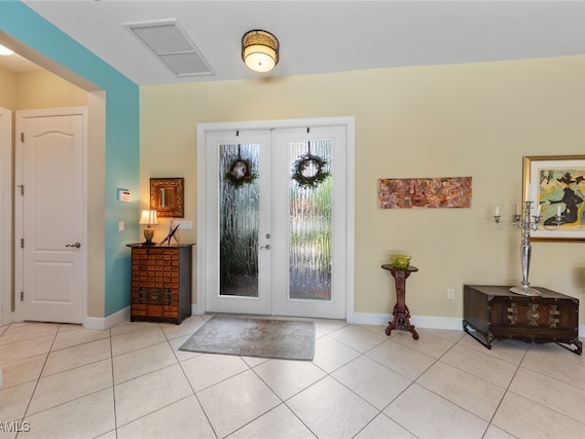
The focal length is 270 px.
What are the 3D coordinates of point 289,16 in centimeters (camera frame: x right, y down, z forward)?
(-3, -176, 232)

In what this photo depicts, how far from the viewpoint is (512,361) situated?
242 cm

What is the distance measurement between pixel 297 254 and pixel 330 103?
6.25 ft

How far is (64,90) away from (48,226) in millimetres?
1620

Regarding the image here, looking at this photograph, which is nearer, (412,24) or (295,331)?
(412,24)

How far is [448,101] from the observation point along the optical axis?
3082mm

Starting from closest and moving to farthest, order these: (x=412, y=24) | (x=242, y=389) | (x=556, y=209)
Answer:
(x=242, y=389) < (x=412, y=24) < (x=556, y=209)

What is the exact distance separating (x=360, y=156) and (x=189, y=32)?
2169 millimetres

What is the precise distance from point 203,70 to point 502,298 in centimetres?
403

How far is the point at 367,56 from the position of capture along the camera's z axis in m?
2.91

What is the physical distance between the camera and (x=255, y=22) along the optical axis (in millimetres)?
2376

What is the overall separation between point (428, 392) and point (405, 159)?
7.54 ft

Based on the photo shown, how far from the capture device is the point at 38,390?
192cm

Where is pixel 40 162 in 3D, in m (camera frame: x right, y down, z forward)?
(-2.99, -0.67, 3.11)

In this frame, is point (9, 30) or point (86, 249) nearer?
point (9, 30)

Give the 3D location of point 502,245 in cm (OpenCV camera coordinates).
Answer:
(233, 29, 303)

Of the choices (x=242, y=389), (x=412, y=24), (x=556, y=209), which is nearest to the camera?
(x=242, y=389)

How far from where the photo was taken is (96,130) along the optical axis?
3.00 metres

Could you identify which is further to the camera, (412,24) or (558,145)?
(558,145)

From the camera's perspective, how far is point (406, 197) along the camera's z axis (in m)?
3.14

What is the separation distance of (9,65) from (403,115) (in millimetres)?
4606

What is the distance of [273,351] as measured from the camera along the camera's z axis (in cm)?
252

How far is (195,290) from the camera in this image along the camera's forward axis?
11.4ft
